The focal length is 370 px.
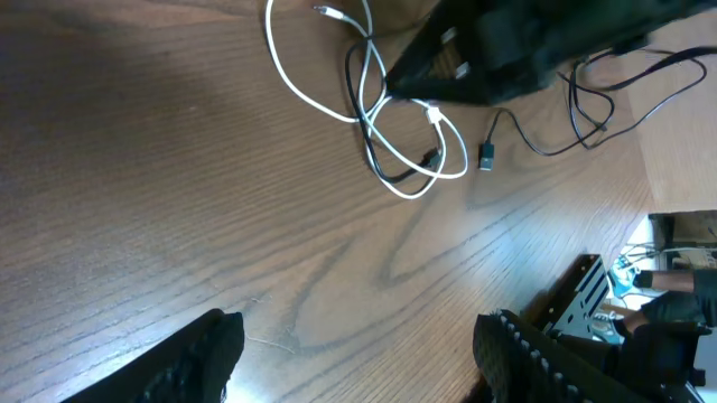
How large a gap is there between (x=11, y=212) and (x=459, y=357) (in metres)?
0.36

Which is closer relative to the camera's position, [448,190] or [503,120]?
[448,190]

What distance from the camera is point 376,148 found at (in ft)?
1.04

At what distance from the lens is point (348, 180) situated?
0.974 feet

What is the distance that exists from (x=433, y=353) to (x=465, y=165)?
19.3 cm

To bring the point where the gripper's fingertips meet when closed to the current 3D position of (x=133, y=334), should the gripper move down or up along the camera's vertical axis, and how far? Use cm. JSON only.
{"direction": "down", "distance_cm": 4.0}

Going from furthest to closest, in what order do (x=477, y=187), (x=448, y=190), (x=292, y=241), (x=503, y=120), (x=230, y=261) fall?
(x=503, y=120) > (x=477, y=187) > (x=448, y=190) > (x=292, y=241) > (x=230, y=261)

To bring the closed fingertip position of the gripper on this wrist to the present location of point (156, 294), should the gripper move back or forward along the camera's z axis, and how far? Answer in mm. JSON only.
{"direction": "forward", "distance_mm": 112}

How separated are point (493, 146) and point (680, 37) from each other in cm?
53.7

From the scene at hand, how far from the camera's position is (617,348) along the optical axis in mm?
351

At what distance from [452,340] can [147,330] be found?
0.27 meters

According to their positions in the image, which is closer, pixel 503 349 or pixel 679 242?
pixel 503 349

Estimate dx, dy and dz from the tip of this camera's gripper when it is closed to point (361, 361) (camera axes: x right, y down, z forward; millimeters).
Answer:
(1, 93, 193)

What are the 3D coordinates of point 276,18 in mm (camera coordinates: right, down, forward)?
(-63, -136, 269)

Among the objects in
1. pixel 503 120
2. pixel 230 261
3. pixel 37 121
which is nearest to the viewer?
pixel 37 121

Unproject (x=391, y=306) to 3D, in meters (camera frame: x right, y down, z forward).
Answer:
(0.026, 0.090, 0.312)

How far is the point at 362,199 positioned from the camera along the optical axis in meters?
0.30

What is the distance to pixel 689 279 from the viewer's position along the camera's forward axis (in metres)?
1.58

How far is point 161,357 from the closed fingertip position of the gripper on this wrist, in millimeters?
46

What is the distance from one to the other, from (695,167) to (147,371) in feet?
3.12

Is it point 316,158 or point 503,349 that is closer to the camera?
point 503,349

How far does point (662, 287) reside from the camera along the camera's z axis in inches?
63.98

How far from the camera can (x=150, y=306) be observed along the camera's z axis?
0.673 ft

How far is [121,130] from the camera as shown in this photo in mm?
204

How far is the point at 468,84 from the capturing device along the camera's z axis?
207 mm

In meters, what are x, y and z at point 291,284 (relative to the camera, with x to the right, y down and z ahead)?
(-0.049, 0.059, 0.259)

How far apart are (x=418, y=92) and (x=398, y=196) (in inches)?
4.53
